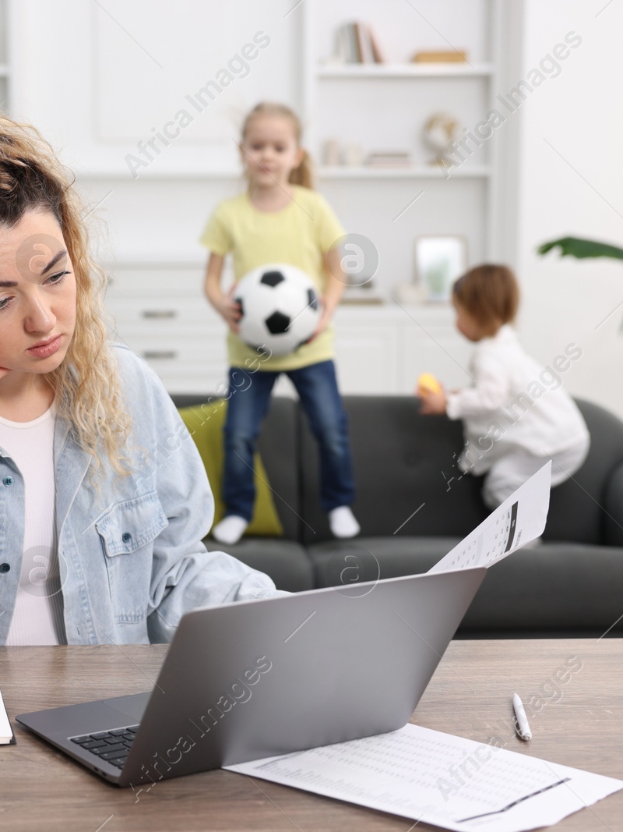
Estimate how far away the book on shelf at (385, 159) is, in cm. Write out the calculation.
Opposite edges: (365, 160), (412, 160)
True span across the line of sight ≈ 22.1 cm
Span in pixels = 412 − 365 = 47 px
Focal length ≈ 1070 px
Distance from the camera = focal length × true span / span in pixels = 1070 × 22.1 / 47 = 503.1 cm
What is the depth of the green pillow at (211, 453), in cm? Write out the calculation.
Opposite edges: (216, 399), (254, 535)
True span across the line of sight ≈ 38.5 cm
Span in pixels = √((254 − 216)² + (535 − 399)²) = 141 px
Distance from the camera = focal length × true span / span in pixels = 1070 × 38.5 / 141 = 292.2 cm
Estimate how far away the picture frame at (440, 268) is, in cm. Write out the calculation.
Opposite edges: (440, 235), (440, 300)
True span across the line of sight ≈ 31.3 cm
Span in pixels = 300 − 235 = 65 px
Distance from the camera = focal length × true span / span in pixels = 1070 × 31.3 / 65 = 515.2 cm
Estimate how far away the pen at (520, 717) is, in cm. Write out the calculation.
Opposite edges: (513, 694), (527, 741)
True span across the line of sight ≈ 4.1 cm
Span in pixels = √((527 − 513)² + (741 − 694)²) = 49 px
Distance from the camera = focal length × true span / span in pixels = 1070 × 4.1 / 49 = 89.5 cm
